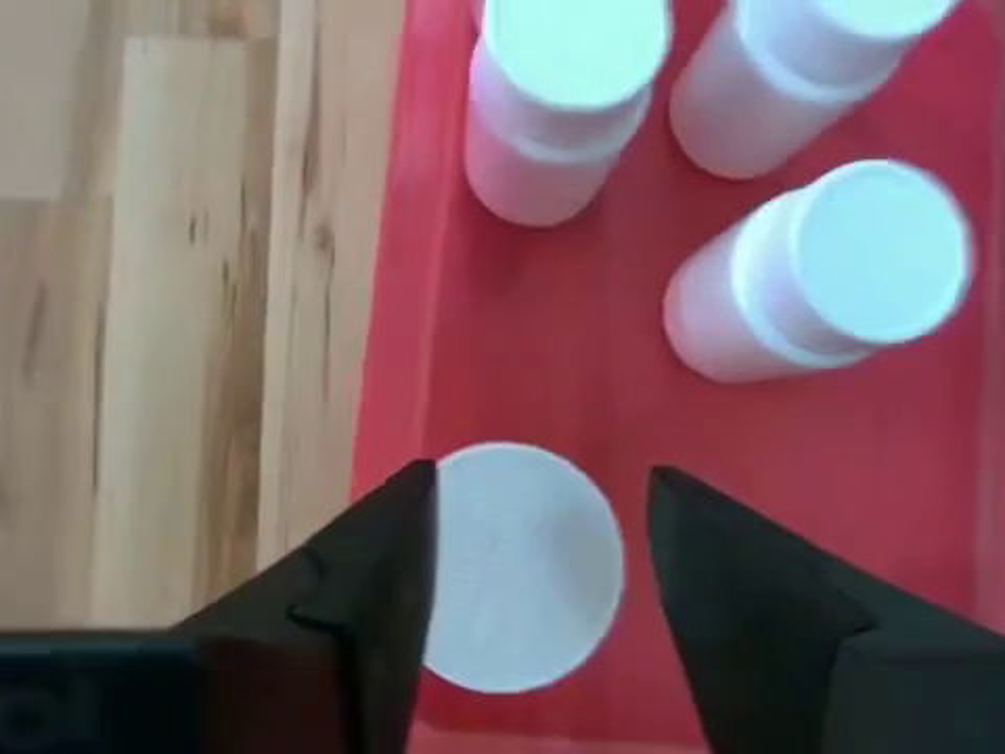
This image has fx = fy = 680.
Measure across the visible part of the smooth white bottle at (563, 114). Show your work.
Physical size ≈ 3.9 cm
Edge pixels: (467, 114), (645, 114)
Size in the image = 645 - 467 = 178 px
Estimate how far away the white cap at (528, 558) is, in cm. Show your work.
Physical size ≈ 4.4 cm
Edge pixels: (519, 692), (536, 448)
Size in the image = √((536 - 519)² + (692 - 448)²) = 245 px
Depth = focal length × physical size / size in the image = 680 × 4.4 / 245 = 12.2 cm
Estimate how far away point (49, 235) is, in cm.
18.9
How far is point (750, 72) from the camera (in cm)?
15.6
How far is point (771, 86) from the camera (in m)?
0.154
